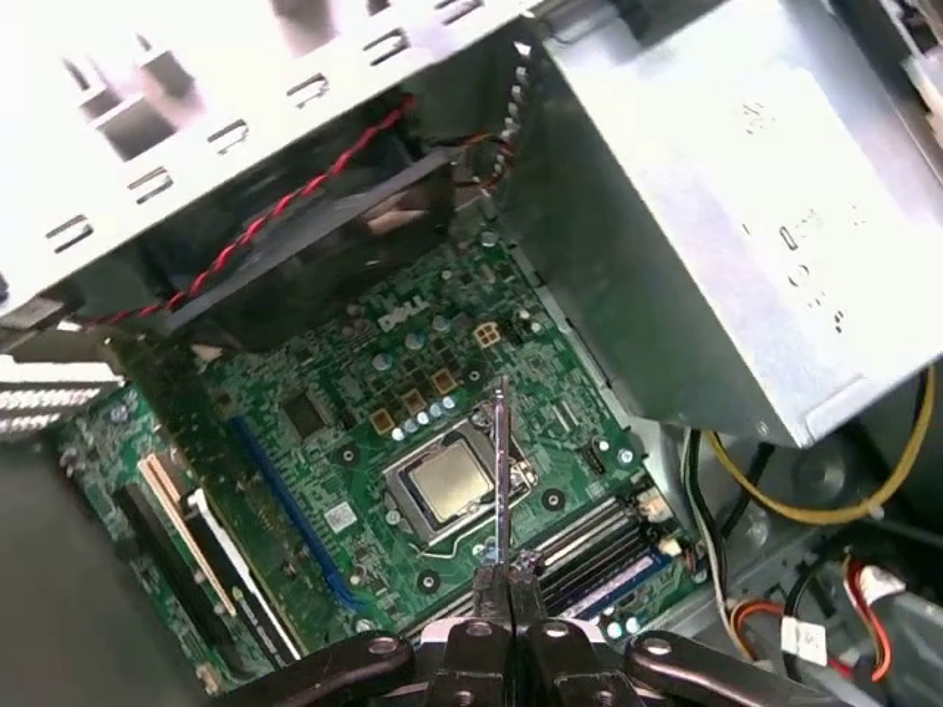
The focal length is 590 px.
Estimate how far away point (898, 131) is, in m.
0.165
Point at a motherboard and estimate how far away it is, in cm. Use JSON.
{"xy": [292, 494], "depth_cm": 29.3}
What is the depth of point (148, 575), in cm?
28.6
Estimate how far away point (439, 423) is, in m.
0.297
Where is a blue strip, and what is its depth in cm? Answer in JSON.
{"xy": [240, 427], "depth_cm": 28.5}
